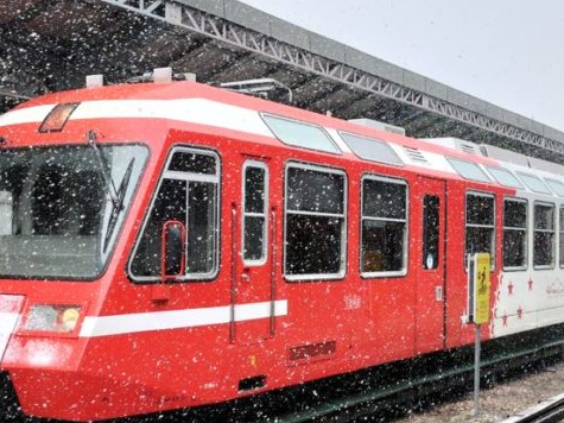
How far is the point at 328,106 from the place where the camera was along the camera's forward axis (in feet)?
61.6

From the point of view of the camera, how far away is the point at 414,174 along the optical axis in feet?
32.3

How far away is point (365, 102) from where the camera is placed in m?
18.7

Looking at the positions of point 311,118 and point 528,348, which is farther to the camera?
point 528,348

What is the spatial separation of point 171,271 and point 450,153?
5.78m

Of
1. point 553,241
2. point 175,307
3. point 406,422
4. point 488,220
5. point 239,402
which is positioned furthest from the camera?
point 553,241

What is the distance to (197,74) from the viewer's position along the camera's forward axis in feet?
52.0

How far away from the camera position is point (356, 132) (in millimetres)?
9373

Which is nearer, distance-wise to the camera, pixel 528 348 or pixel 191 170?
pixel 191 170

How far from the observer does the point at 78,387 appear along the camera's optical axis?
601 cm

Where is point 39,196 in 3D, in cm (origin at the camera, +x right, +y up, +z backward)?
(-188, 12, -689)

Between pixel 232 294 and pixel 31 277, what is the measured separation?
1.56 m

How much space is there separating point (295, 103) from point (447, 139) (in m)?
6.81

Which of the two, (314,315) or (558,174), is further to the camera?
(558,174)

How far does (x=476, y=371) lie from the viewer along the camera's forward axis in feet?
30.3

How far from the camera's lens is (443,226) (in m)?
10.4

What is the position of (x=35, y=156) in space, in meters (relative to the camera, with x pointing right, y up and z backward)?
(-1.97, 0.44, -7.08)

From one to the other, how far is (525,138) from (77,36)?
52.0 feet

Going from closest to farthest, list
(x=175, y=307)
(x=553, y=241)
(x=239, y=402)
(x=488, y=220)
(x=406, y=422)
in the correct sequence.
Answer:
1. (x=175, y=307)
2. (x=239, y=402)
3. (x=406, y=422)
4. (x=488, y=220)
5. (x=553, y=241)

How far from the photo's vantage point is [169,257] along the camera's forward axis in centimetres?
653

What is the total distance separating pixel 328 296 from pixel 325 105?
35.4ft

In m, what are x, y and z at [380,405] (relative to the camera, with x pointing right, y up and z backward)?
(1.04, -2.05, -9.35)

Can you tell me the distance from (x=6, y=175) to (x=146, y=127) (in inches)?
50.9
